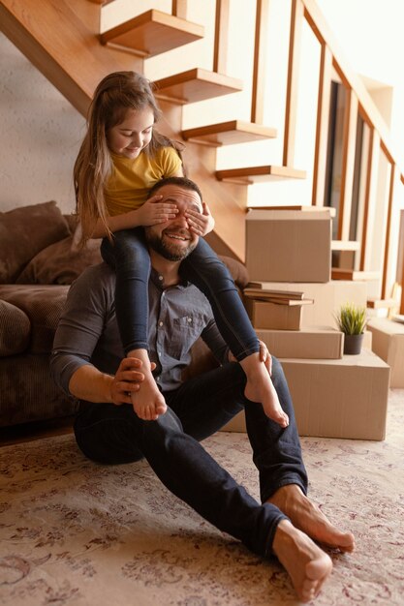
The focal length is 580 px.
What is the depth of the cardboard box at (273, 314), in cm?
212.9
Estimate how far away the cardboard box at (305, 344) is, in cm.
209.0
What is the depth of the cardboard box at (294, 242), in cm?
225.6
